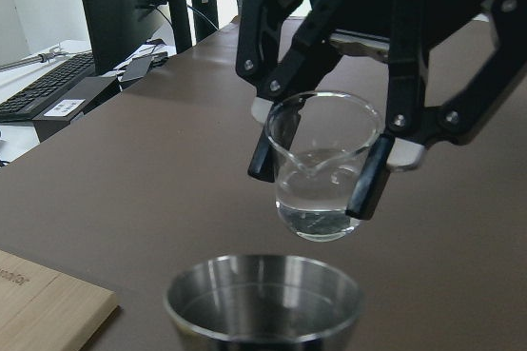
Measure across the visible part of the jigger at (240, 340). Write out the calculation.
True span ≈ 4.1 cm
Endpoints: (180, 340), (347, 340)
Apparent span = 347 - 180 = 167 px
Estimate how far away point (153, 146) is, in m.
0.64
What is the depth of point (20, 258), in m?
0.43
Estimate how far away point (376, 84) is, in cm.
76.3
